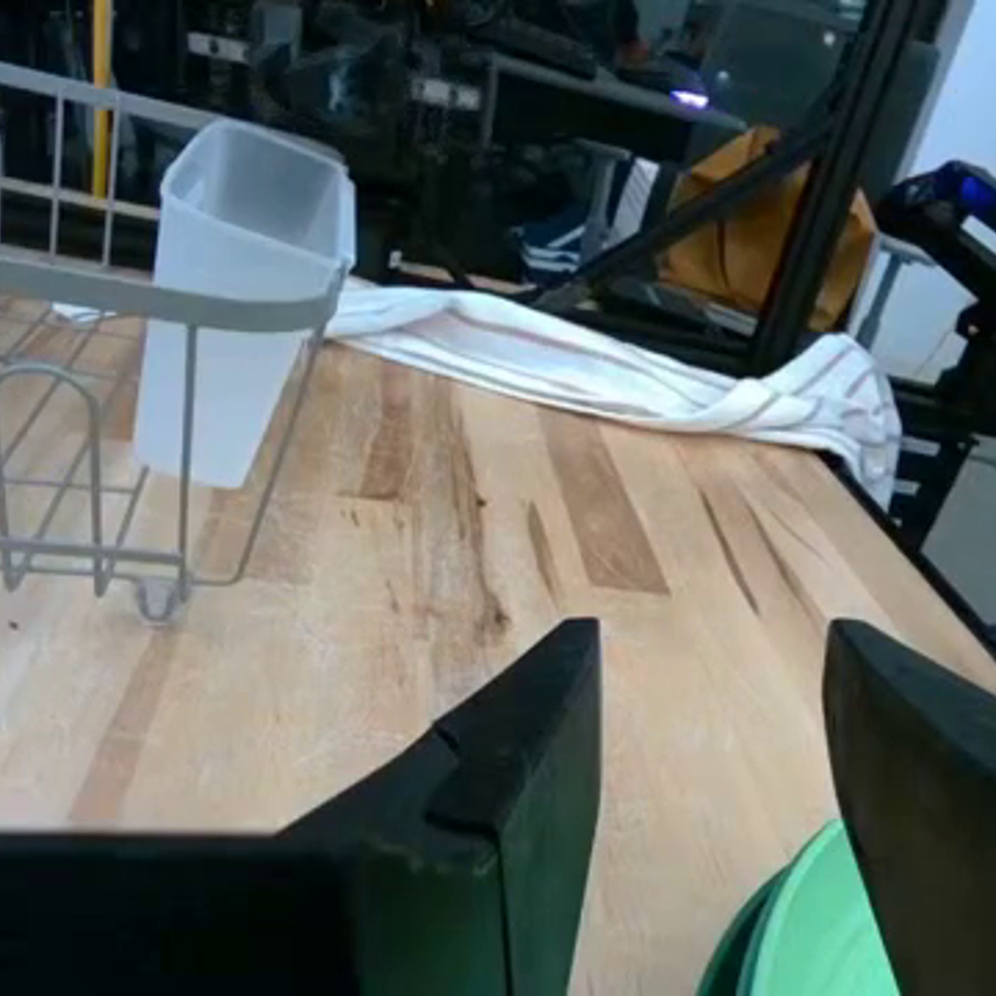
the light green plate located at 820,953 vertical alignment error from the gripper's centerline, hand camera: Down 12.3 cm
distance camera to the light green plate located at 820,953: 21.9 cm
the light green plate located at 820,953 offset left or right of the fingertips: Right 4.1 cm
